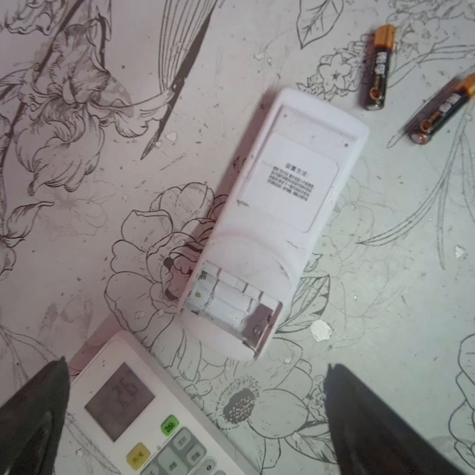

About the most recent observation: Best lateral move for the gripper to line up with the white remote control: left.
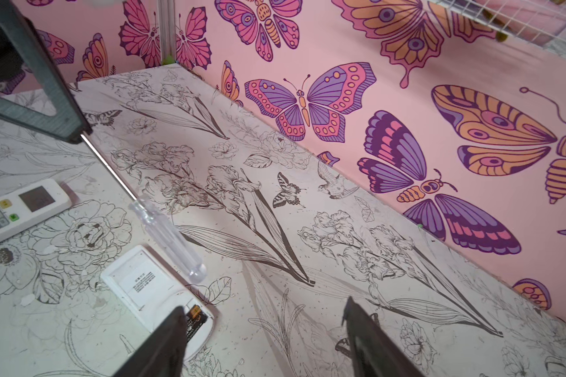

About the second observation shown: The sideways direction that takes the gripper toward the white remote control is left.
